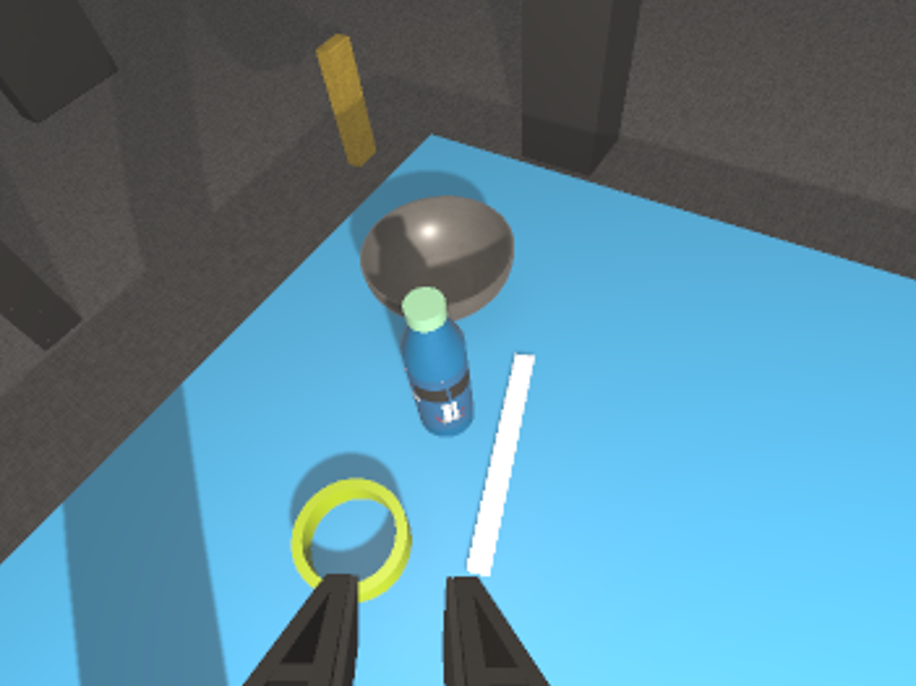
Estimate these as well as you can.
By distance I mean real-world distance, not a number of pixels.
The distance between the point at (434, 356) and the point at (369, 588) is 180 mm.
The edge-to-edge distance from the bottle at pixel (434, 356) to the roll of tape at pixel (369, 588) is 69 mm.
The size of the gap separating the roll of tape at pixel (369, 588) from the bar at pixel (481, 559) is 47 mm.
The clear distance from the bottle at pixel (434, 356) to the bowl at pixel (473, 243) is 46 mm.
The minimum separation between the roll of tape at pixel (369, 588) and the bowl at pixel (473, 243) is 156 mm.
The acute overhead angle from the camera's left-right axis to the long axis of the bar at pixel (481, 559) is 76°.
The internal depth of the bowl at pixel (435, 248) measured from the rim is 61 mm.
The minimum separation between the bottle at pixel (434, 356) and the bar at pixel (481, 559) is 25 mm.
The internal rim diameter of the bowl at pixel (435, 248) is 147 mm.
